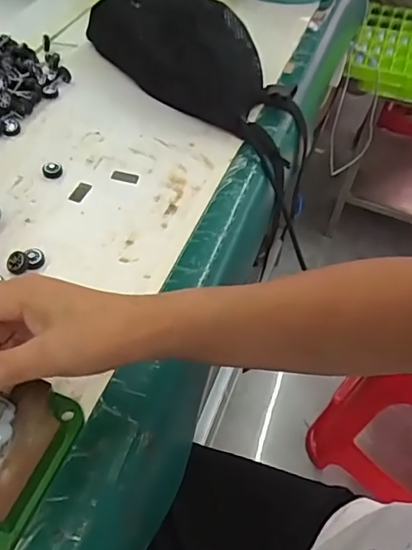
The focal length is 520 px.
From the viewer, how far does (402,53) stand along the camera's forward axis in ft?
4.469

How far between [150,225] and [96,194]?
2.70 inches

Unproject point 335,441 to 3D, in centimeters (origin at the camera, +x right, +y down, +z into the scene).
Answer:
(27.5, 35.6, 113.3)

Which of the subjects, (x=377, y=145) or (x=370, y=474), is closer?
(x=370, y=474)

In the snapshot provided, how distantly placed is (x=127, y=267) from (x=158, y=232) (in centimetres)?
5.4

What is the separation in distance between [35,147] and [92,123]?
7.4 centimetres

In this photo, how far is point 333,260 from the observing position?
1.672 m

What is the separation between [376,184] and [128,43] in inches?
47.93

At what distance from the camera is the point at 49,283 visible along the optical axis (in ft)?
1.030

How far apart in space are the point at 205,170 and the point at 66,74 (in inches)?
9.47

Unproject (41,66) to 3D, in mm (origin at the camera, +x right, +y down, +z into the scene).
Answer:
(-212, -268, 658)

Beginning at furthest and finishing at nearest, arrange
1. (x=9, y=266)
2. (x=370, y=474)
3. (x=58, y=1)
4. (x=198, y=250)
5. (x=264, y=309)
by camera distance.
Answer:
(x=370, y=474) → (x=58, y=1) → (x=198, y=250) → (x=9, y=266) → (x=264, y=309)

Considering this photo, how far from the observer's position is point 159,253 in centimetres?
47.4

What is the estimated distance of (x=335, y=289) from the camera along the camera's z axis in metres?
0.340

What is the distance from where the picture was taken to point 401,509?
453mm

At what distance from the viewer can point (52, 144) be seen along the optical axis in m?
0.568

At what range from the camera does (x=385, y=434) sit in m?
1.218

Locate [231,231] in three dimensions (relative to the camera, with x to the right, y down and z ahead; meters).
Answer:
(0.024, -0.042, 0.505)

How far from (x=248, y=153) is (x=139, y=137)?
0.406 ft

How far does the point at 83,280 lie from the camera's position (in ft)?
1.495

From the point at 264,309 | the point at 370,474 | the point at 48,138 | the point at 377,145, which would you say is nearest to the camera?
the point at 264,309

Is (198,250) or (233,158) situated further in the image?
(233,158)
